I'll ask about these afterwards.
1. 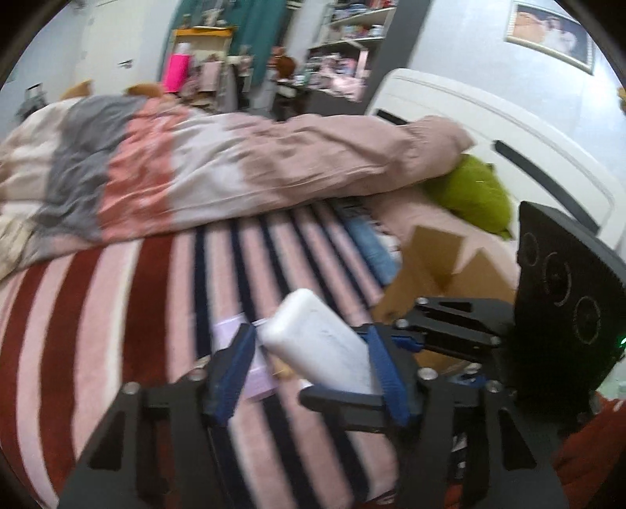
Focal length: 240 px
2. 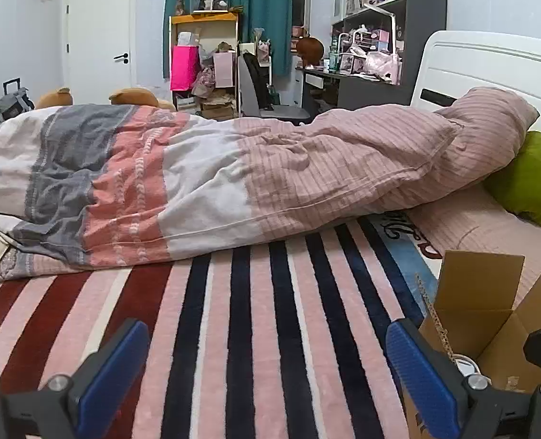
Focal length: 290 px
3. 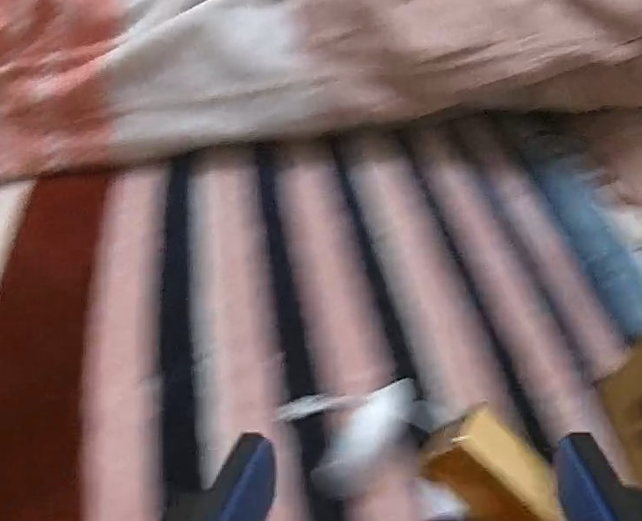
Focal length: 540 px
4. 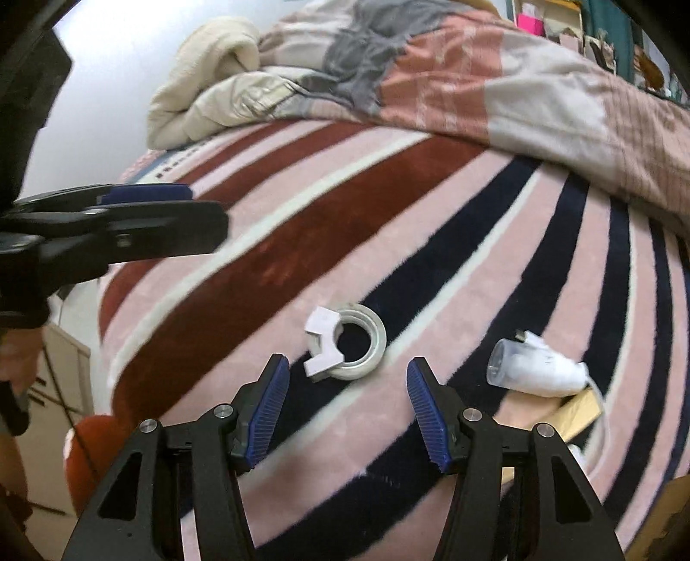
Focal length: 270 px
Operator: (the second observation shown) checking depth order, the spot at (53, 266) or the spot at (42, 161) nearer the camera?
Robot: the spot at (53, 266)
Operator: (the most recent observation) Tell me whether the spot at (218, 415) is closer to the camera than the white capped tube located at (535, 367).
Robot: yes
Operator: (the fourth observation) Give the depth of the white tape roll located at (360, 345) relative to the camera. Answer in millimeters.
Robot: 146 mm
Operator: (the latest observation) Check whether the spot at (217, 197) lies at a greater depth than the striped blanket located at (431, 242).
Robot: yes
